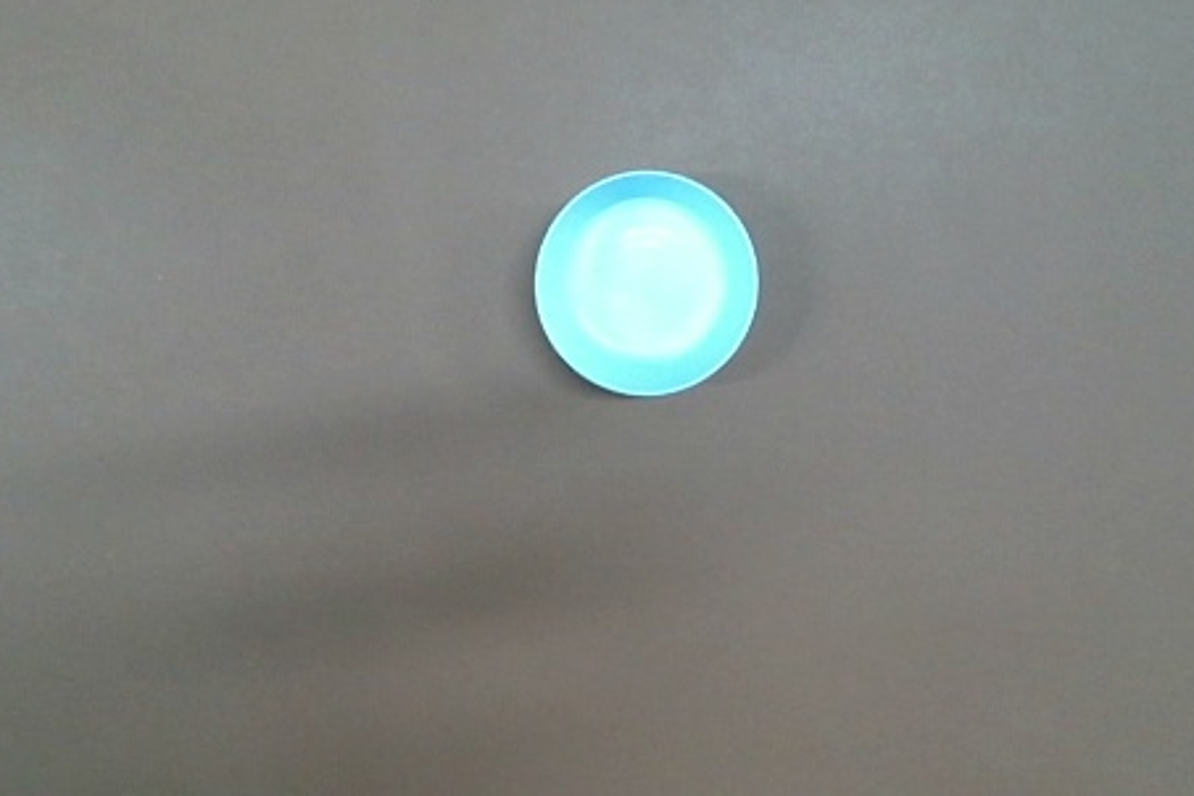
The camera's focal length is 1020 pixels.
How wide must the gripper open to fit around the blue bowl (m)? Roughly is fine. -> ~0.12 m
Tell me the distance from the viewpoint to the blue bowl. (Unit: m) Roughly is fine. -> ~0.58 m
